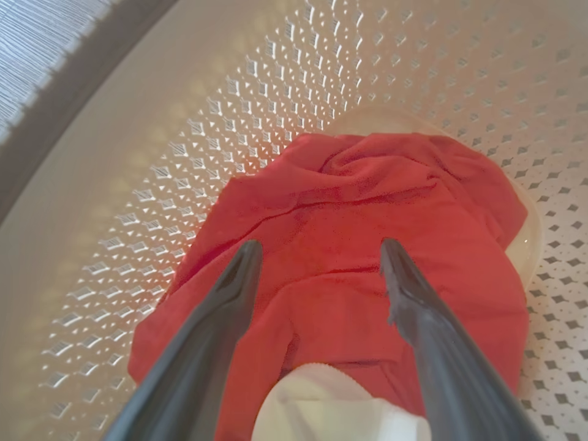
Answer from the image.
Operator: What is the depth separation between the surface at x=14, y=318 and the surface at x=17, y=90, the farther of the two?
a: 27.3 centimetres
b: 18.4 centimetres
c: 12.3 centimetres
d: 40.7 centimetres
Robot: b: 18.4 centimetres
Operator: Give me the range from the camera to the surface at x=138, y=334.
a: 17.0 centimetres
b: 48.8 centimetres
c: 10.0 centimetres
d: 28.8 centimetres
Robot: a: 17.0 centimetres
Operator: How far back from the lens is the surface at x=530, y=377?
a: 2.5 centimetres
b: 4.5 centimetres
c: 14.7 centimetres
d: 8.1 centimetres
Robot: c: 14.7 centimetres
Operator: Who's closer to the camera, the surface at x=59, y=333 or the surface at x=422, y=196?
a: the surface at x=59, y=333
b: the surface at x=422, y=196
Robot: a: the surface at x=59, y=333
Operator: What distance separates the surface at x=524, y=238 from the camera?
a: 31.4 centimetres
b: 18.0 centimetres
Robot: b: 18.0 centimetres
